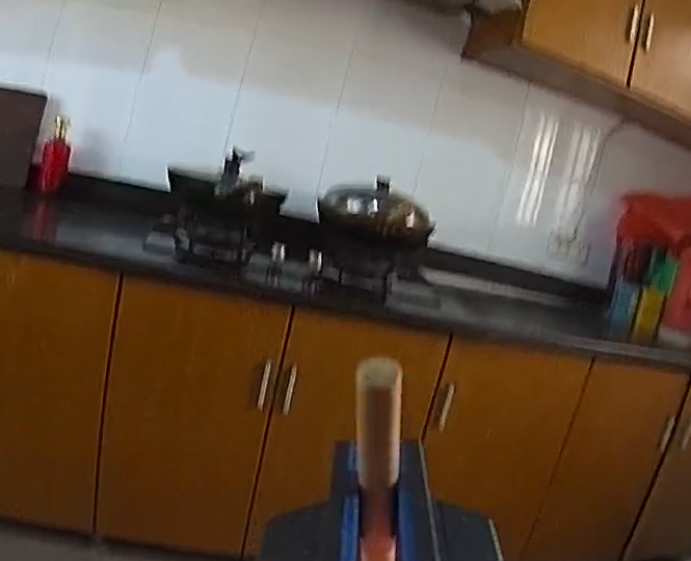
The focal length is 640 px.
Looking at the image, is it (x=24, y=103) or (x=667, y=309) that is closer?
(x=24, y=103)

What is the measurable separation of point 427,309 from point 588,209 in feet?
3.097

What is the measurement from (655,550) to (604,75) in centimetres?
149.0

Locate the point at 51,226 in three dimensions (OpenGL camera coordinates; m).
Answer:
(-0.672, 0.126, -1.349)

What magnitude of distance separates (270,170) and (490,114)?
718 mm

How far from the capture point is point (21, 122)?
5.318ft

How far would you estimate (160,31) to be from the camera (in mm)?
1706

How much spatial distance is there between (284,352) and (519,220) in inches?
40.51

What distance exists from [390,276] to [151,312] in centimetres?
62.6

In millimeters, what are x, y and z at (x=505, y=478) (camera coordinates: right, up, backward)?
(415, -516, -1575)

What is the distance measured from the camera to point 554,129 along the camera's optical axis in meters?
2.009

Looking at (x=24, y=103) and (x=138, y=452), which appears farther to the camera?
(x=24, y=103)

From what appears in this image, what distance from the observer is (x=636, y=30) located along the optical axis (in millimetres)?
1607

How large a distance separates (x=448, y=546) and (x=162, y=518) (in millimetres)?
1498

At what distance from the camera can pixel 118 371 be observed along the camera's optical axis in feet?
4.321

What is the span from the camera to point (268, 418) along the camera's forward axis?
4.623 feet

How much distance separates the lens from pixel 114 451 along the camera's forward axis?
135.4 centimetres

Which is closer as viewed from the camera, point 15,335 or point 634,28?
point 15,335

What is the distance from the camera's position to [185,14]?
170.9 centimetres

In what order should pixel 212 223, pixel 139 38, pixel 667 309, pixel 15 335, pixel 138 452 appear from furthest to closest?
pixel 667 309 → pixel 139 38 → pixel 212 223 → pixel 138 452 → pixel 15 335

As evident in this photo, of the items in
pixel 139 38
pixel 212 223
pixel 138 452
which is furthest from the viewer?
pixel 139 38

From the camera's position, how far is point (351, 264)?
5.263ft

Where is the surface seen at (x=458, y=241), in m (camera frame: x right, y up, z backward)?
(0.360, 0.125, -2.013)
